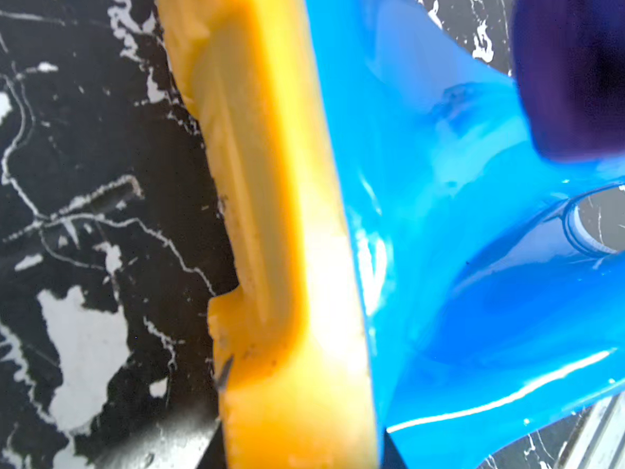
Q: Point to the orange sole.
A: <288, 252>
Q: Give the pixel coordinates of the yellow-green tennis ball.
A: This image doesn't seem to have a yellow-green tennis ball in it.
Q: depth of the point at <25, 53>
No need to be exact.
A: Approx. 106 millimetres.
